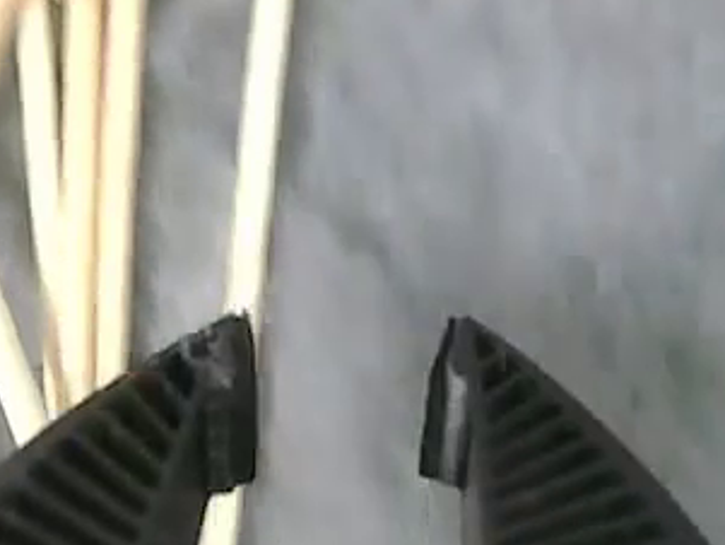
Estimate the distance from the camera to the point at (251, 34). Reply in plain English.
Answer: About 18.4 cm.
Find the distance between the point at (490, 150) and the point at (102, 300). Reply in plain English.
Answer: They're about 7.1 cm apart.
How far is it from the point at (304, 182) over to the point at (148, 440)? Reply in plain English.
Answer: roughly 8.3 cm
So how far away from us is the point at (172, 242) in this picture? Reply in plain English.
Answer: 18.3 cm, roughly.
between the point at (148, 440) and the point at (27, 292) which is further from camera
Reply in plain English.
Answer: I'd go with the point at (27, 292).
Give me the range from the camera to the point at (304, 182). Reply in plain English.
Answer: 18.7 cm or so.
